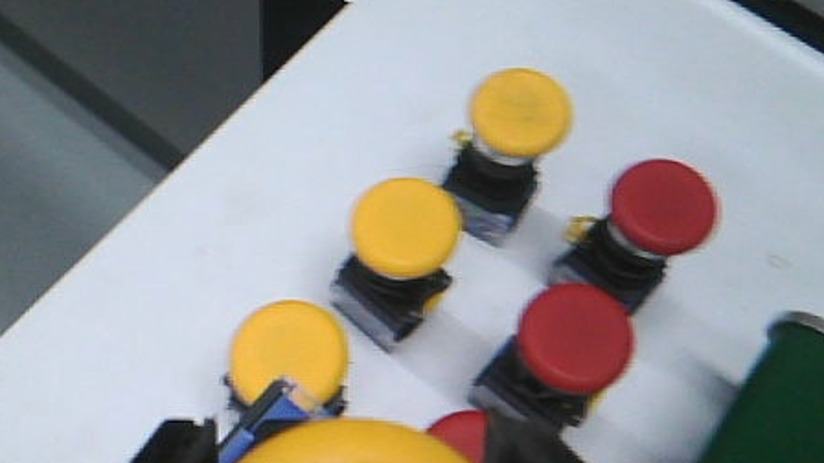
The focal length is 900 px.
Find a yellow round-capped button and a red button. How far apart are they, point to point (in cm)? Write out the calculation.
Yellow round-capped button: pixel (407, 223), depth ≈ 30.4 cm
Red button: pixel (664, 204), depth ≈ 31.2 cm
Difference across the image ≈ 8.9 cm
Depth difference = 31.2 - 30.4 = 0.8 cm
Straight-line distance = sqrt(difference across the image^2 + depth difference^2) = sqrt(8.9^2 + 0.8^2) = 8.9 cm
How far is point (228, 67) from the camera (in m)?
0.888
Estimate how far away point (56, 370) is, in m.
0.354
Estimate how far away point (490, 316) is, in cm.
37.2
